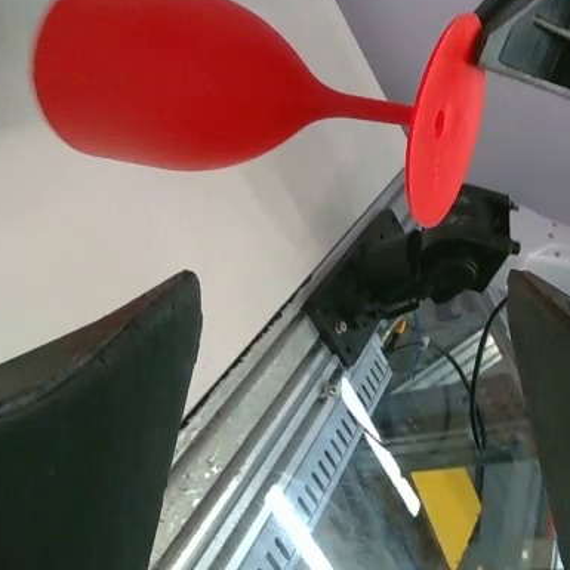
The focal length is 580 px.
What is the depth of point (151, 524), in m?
0.112
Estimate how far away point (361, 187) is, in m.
0.623
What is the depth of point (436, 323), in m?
0.660
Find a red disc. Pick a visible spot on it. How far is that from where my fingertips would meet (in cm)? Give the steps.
Where the fingertips would meet: pixel (352, 287), depth ≈ 14.9 cm
Red disc: pixel (450, 96), depth ≈ 18.9 cm
Ahead = object depth − fingertip depth = 18.9 − 14.9 = 4.0 cm
Right of the fingertips ≈ 3.2 cm
Down from the fingertips ≈ -5.7 cm
Total distance = √(ahead² + right² + down²) = √(4.0² + 3.2² + (-5.7)²) = 7.7 cm
